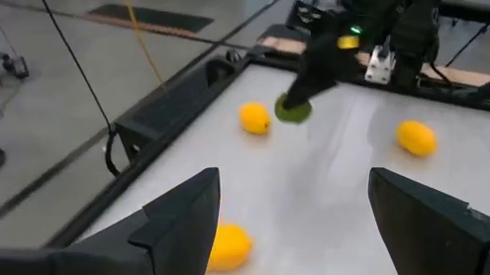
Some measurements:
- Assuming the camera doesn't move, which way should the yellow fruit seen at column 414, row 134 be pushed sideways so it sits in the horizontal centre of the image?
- left
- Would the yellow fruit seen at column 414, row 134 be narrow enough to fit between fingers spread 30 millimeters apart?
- nope
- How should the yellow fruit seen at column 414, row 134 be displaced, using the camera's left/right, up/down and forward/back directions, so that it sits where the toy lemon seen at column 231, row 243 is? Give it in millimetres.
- left 286 millimeters; down 126 millimeters; back 157 millimeters
